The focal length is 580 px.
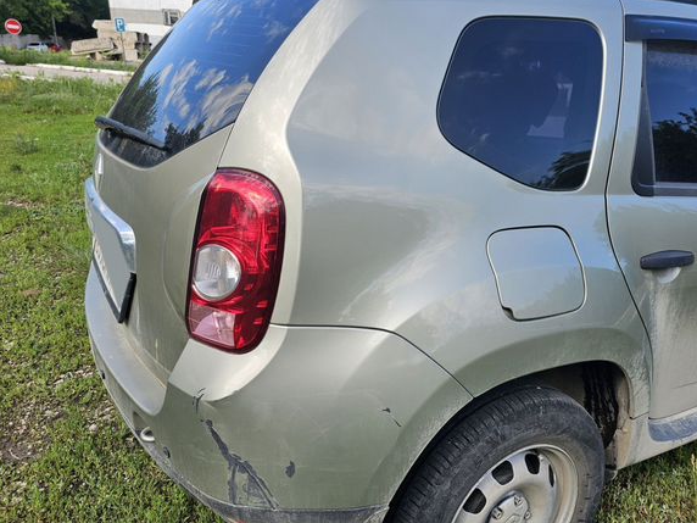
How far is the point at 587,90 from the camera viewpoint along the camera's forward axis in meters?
1.79

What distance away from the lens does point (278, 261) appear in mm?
1399

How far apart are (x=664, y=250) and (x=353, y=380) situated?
115 centimetres

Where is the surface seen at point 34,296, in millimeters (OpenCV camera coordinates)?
(-2187, 252, 4164)

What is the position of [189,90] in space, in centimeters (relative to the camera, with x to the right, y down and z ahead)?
(-48, -51, 181)

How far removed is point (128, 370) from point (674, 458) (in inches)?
94.8

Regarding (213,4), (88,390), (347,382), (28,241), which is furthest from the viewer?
(28,241)

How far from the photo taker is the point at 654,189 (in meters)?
1.87

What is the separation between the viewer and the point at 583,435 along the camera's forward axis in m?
1.81

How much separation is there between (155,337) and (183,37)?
1.10m

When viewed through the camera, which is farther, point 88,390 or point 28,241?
point 28,241

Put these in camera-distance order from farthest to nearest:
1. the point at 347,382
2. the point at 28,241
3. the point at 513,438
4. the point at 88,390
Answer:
the point at 28,241 → the point at 88,390 → the point at 513,438 → the point at 347,382

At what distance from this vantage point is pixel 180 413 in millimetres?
1539

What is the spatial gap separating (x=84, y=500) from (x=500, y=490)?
1.64m

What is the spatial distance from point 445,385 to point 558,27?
3.72 feet

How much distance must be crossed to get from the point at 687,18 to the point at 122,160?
1995 millimetres

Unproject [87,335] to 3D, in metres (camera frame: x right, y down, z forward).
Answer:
(-1.60, 0.46, 3.64)

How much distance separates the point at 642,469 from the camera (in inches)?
99.9

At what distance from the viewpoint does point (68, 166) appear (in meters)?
7.71

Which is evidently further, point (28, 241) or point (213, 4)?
point (28, 241)

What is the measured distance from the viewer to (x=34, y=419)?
2.86 meters

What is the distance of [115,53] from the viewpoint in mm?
42088

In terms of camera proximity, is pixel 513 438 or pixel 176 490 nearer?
pixel 513 438
